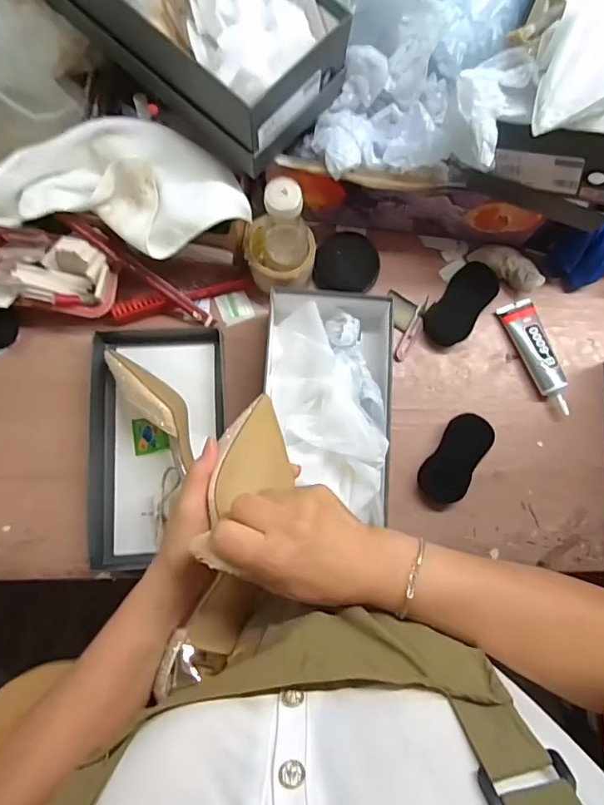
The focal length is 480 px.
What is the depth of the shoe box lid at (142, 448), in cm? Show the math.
Opposite edges: (140, 330), (140, 570)
Physical span across the view ≈ 31.7 cm
Span in pixels = 570 − 330 = 240 px
Distance = focal length × physical span / span in pixels = 480 × 31.7 / 240 = 63.4 cm
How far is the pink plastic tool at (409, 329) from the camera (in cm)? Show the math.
Opposite edges: (427, 296), (396, 362)
Physical span across the view ≈ 10.5 cm
Span in pixels = √((427 − 396)² + (362 − 296)²) = 73 px
Distance = focal length × physical span / span in pixels = 480 × 10.5 / 73 = 69.0 cm
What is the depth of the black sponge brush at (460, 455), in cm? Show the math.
Opposite edges: (478, 415), (428, 505)
Physical span across the view ≈ 14.2 cm
Span in pixels = √((478 − 428)² + (505 − 415)²) = 103 px
Distance = focal length × physical span / span in pixels = 480 × 14.2 / 103 = 66.2 cm
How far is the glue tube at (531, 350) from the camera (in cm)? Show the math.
Opposite edges: (510, 304), (566, 416)
Physical span across the view ≈ 18.2 cm
Span in pixels = √((566 − 510)² + (416 − 304)²) = 125 px
Distance = focal length × physical span / span in pixels = 480 × 18.2 / 125 = 69.9 cm
